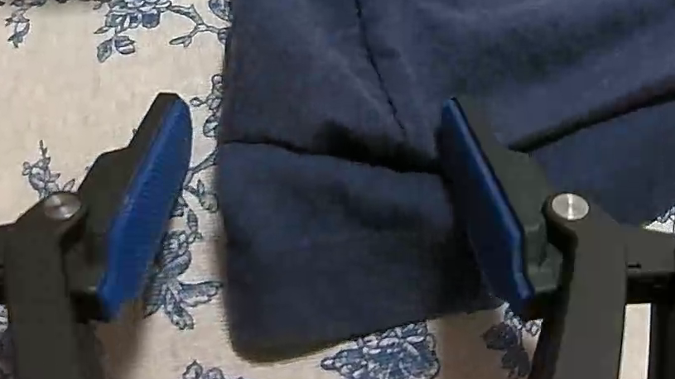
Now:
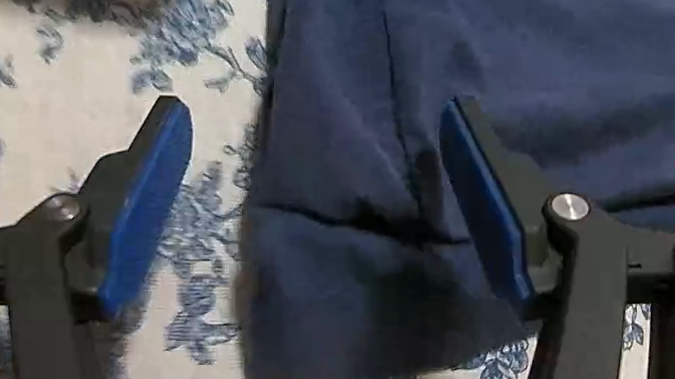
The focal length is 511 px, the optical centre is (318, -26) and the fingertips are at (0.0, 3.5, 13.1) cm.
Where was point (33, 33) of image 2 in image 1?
[2, 23]
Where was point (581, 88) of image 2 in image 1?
out of view
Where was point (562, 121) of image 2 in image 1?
[554, 24]
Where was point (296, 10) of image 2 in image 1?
out of view
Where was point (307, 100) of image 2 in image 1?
[270, 37]
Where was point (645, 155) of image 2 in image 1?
[654, 46]
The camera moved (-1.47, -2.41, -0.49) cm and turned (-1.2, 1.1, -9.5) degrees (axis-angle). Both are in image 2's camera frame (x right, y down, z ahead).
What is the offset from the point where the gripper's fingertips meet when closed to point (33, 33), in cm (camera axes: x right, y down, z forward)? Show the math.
In image 1: (2, 23)
Lens distortion: too large to triangulate
Depth by eye ≈ 14.8 cm
Right of the camera ≈ -9.4 cm
Down from the camera ≈ 1.9 cm
From the fingertips = (right, down, depth) - fingertips = (-9.4, 1.9, 14.8) - (0.0, 3.5, 13.1) = (-9.4, -1.6, 1.7) cm
If I closed now, would that point be between the fingertips? no
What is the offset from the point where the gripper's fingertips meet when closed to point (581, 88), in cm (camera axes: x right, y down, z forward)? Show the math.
In image 1: out of view, so can't triangulate
Depth by eye ≈ 16.3 cm
Right of the camera ≈ 9.5 cm
Down from the camera ≈ 4.1 cm
From the fingertips = (right, down, depth) - fingertips = (9.5, 4.1, 16.3) - (0.0, 3.5, 13.1) = (9.5, 0.6, 3.2) cm
If I closed now, would that point be between the fingertips? no
